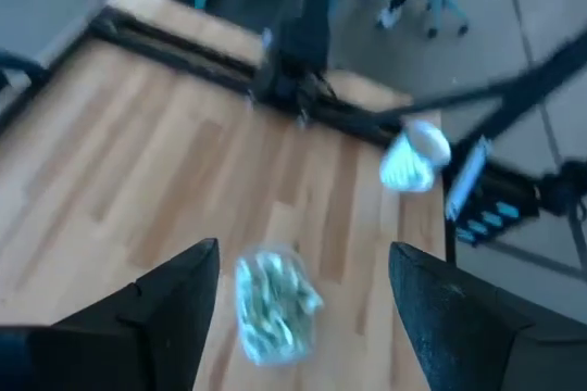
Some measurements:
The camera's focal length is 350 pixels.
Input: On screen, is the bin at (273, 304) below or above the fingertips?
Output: below
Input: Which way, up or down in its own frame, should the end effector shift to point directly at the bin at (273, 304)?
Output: down
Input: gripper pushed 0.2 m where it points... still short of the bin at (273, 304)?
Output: yes
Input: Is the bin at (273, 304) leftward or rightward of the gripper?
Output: left
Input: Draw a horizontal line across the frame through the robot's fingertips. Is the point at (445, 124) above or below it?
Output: above
